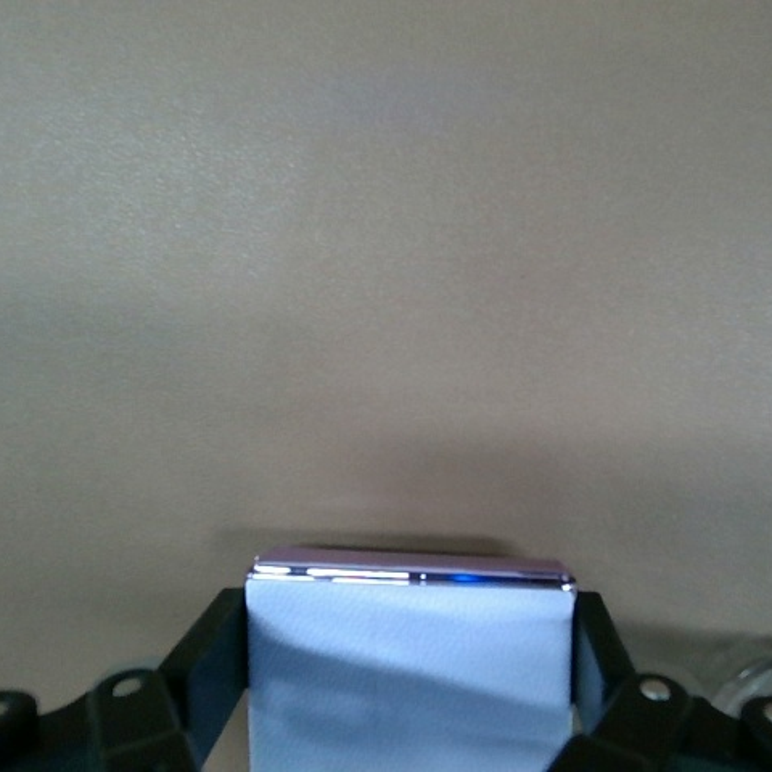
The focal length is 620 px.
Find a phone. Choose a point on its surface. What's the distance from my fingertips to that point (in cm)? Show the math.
Where the fingertips would meet: pixel (416, 615), depth ≈ 16.4 cm
Phone: pixel (398, 660), depth ≈ 14.1 cm
Forward = object depth − fingertip depth = 14.1 − 16.4 = -2.3 cm
Right of the fingertips ≈ -0.3 cm
Down from the fingertips ≈ 0.2 cm
Straight-line distance = √(forward² + right² + down²) = √((-2.3)² + (-0.3)² + 0.2²) = 2.3 cm
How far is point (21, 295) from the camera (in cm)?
16.1
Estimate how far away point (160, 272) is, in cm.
16.1
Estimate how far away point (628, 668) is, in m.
0.117
